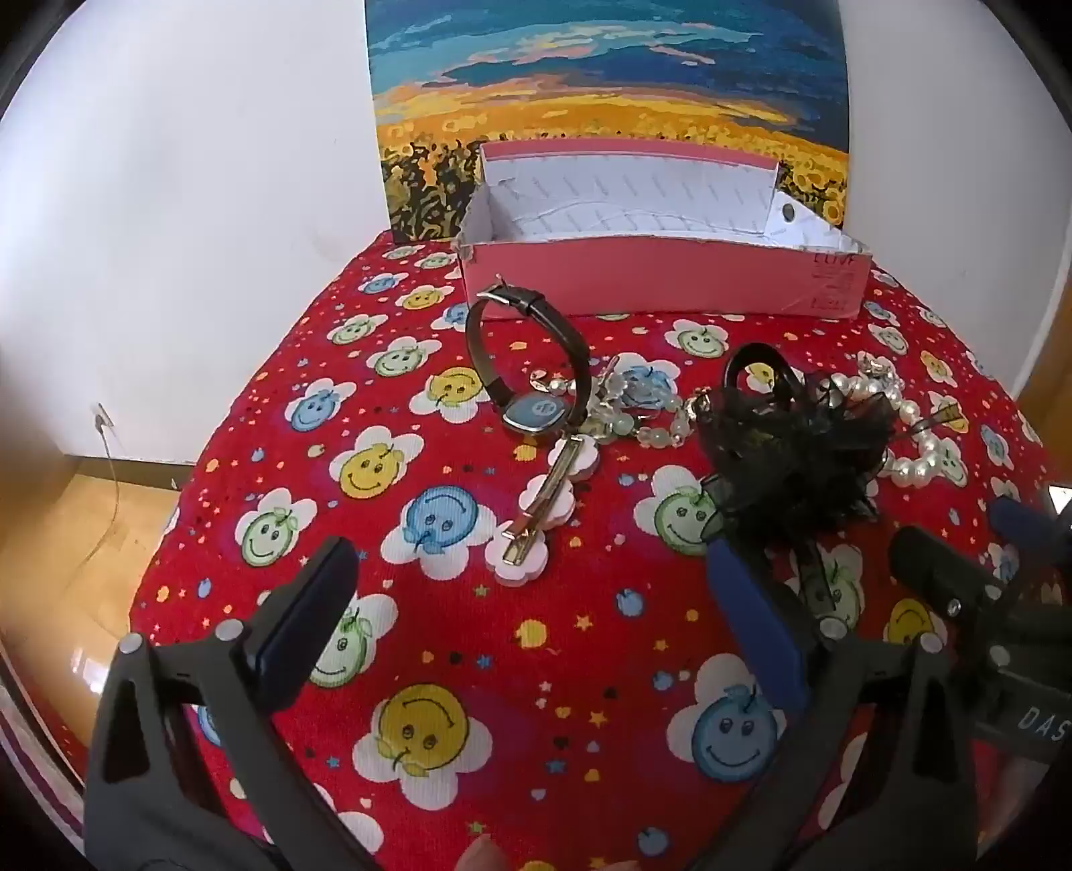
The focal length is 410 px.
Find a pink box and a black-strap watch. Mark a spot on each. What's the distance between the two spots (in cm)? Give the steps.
Pink box: pixel (601, 225), depth ≈ 34.0 cm
Black-strap watch: pixel (541, 415), depth ≈ 16.6 cm
Offset in the image plane ≈ 18.9 cm
Depth offset = 34.0 − 16.6 = 17.4 cm
Total distance = √(offset in the image plane² + depth offset²) = √(18.9² + 17.4²) = 25.7 cm
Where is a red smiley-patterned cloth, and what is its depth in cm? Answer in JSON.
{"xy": [541, 715], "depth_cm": 9.1}
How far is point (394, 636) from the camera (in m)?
0.11
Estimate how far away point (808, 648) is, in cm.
5.6
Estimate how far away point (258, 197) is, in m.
0.38
